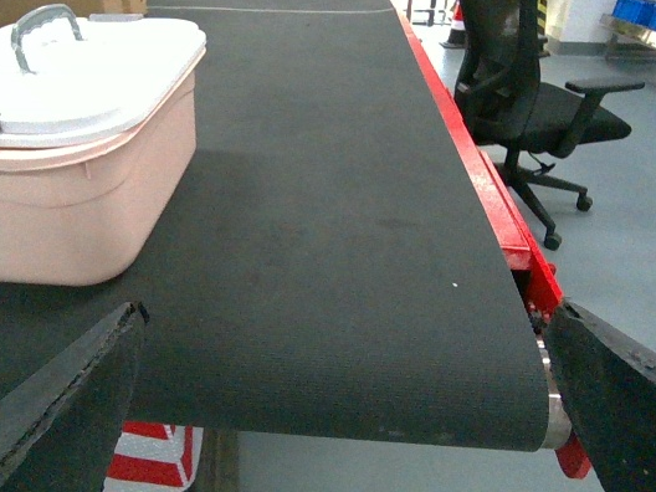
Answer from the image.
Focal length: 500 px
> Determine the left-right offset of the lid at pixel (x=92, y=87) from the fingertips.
Left: 6.9 in.
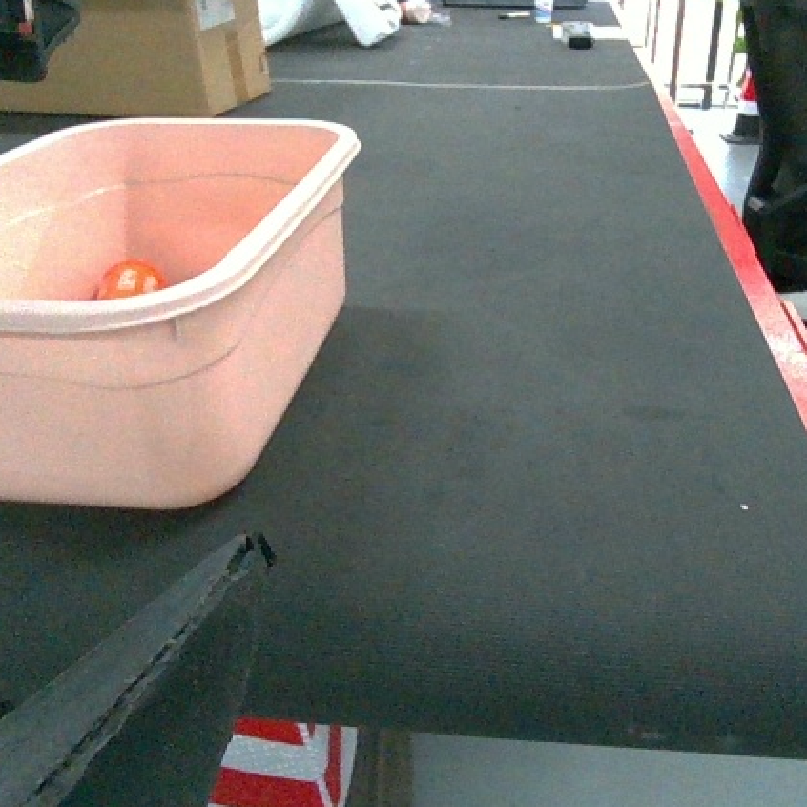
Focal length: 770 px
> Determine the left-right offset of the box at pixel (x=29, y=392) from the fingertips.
Left: 9.5 in.
